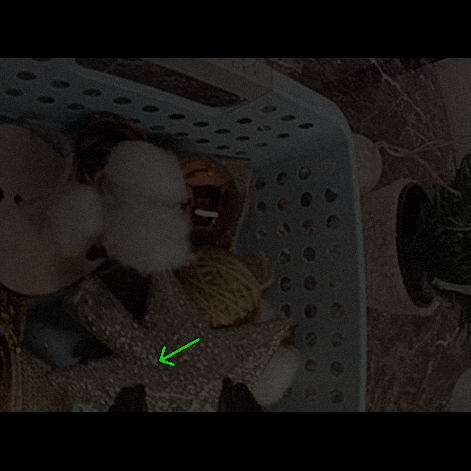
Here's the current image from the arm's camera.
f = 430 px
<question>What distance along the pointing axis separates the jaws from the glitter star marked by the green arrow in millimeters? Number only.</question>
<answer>51</answer>
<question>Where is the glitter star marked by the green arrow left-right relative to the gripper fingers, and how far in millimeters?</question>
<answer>left: 8</answer>
